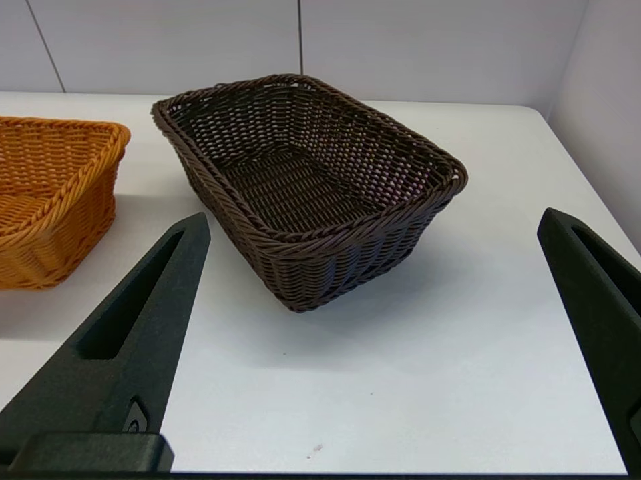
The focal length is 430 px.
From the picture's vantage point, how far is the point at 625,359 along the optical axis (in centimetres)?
8.2

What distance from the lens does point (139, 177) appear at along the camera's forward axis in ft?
1.644

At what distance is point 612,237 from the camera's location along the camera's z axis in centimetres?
40.3

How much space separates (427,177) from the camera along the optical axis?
36.4 cm

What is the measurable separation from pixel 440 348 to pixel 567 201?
0.255 m

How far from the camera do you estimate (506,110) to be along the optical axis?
63.2cm

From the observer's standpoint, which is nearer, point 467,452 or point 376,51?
point 467,452

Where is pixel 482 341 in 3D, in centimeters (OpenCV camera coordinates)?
(12.0, 7.5, 31.3)

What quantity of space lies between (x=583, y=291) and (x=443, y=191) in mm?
228

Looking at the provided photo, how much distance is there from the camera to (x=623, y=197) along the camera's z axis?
458 mm

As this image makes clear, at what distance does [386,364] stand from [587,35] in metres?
0.534

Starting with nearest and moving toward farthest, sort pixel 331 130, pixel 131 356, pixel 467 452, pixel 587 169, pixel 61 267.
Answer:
1. pixel 131 356
2. pixel 467 452
3. pixel 61 267
4. pixel 331 130
5. pixel 587 169

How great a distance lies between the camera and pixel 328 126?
1.565 ft

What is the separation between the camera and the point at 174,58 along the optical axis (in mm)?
655

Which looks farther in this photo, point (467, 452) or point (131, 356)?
point (467, 452)

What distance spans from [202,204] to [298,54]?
30.8 centimetres

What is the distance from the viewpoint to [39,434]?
0.062 meters

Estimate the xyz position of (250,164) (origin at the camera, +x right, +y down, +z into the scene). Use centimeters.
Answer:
(-8.2, -8.8, 50.7)

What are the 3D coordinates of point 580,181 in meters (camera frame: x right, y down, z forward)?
(0.296, -0.067, 0.479)

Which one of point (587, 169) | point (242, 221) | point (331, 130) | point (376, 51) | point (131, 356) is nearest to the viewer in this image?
point (131, 356)

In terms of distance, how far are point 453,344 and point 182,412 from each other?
19.1 centimetres

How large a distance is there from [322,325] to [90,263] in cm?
22.0

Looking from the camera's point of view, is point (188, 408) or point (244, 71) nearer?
point (188, 408)
